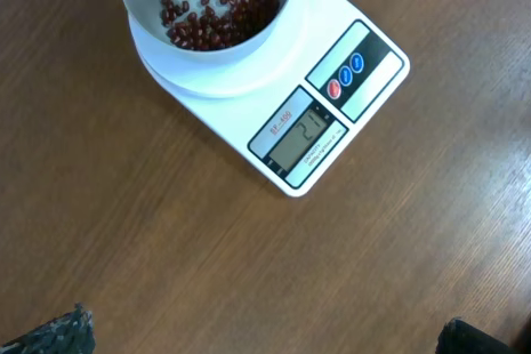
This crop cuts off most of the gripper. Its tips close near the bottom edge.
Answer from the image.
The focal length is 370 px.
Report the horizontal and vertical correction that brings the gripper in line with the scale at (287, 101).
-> right: 0.013 m, then up: 0.016 m
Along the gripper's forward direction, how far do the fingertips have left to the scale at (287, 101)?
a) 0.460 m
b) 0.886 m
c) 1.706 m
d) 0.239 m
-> d) 0.239 m
